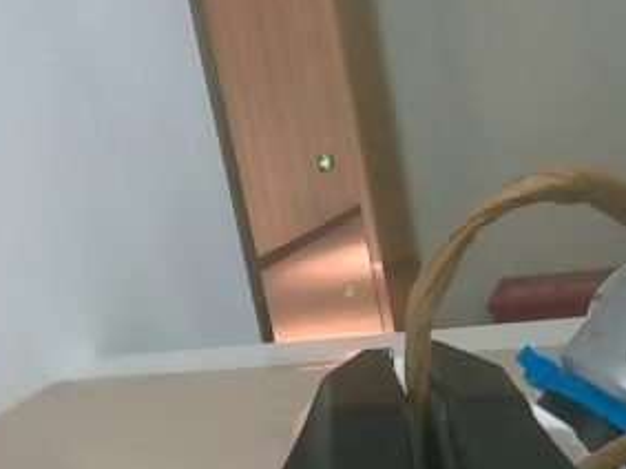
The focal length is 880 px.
Prompt: From the camera, how far is the spot at (14, 408)?
Response: 34.9in

Prompt: What's the camera's distance to the spot at (383, 368)?
Response: 3.5in

Prompt: Which is closer: the spot at (410, 401), the spot at (74, 392)?
Response: The spot at (410, 401)

Prompt: The spot at (609, 403) or the spot at (452, 368), farther from camera?
Response: The spot at (609, 403)

Prompt: Determine the distance from the spot at (383, 368) to the spot at (74, 392).
Response: 34.5in

Prompt: What's the distance to the spot at (368, 443) from the camera position?
Response: 2.9in

